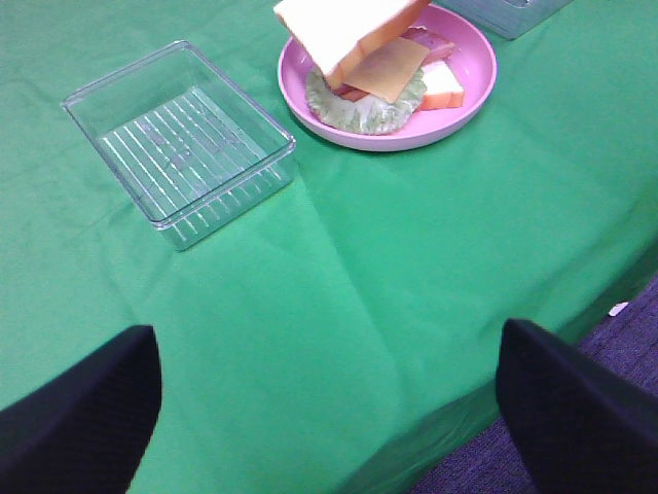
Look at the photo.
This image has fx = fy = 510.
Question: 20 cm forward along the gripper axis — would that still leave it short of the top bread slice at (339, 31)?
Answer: yes

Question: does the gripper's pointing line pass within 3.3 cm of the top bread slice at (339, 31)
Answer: no

